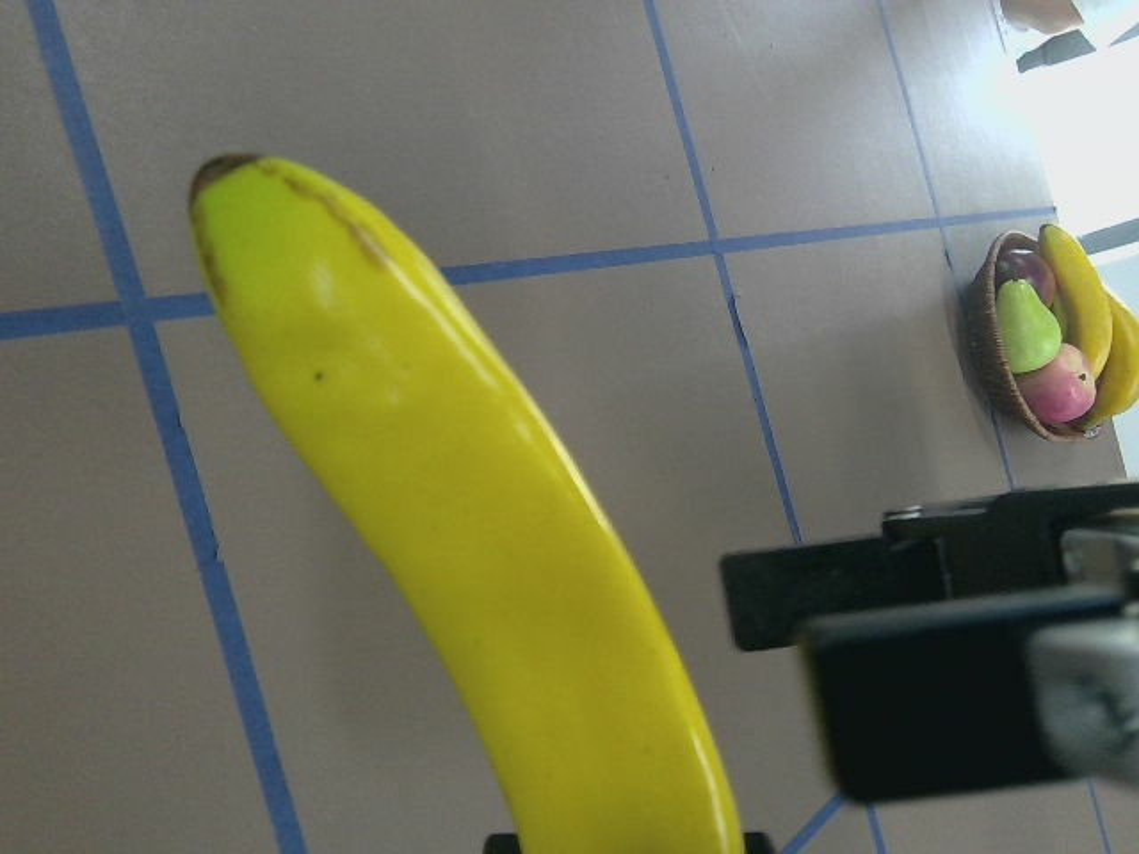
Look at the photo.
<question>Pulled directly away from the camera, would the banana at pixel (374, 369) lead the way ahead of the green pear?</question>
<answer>no</answer>
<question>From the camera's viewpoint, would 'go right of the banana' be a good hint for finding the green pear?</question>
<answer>yes</answer>
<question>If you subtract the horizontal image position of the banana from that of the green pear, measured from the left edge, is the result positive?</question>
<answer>yes</answer>
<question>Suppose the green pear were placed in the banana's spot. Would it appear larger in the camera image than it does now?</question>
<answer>yes</answer>
